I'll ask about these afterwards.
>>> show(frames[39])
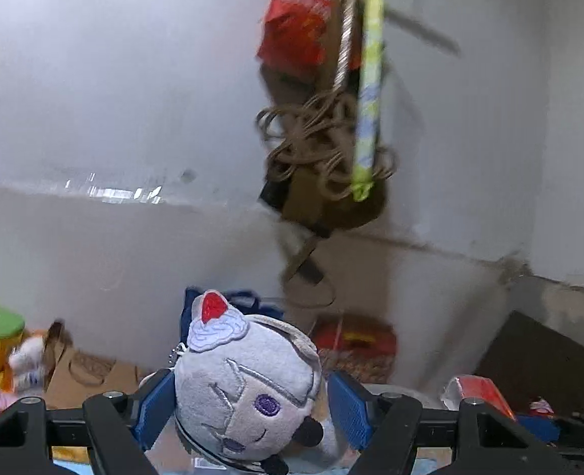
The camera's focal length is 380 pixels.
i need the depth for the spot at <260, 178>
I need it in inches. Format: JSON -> {"answer_in": 38.0}
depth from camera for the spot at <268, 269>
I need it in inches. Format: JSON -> {"answer_in": 39.3}
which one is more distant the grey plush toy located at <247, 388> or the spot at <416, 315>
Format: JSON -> {"answer": "spot at <416, 315>"}
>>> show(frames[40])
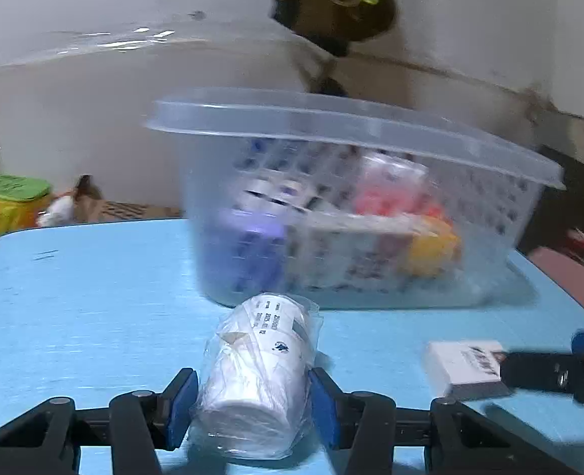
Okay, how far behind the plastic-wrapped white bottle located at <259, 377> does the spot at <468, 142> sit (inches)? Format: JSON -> {"answer_in": 2.6}
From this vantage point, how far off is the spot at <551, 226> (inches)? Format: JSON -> {"answer_in": 39.3}
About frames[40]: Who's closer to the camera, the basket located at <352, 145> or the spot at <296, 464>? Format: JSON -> {"answer": "spot at <296, 464>"}
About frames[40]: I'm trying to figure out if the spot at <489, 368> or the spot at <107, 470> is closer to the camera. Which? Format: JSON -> {"answer": "spot at <107, 470>"}
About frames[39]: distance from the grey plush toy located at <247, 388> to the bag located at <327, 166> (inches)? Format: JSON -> {"answer_in": 25.5}
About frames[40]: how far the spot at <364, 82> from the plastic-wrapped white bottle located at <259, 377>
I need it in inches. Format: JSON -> {"answer_in": 39.6}
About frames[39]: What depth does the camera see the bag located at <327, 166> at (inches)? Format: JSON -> {"answer_in": 28.9}
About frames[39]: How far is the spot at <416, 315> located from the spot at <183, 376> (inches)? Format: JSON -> {"answer_in": 44.1}
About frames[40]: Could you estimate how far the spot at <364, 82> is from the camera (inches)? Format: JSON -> {"answer_in": 38.5}
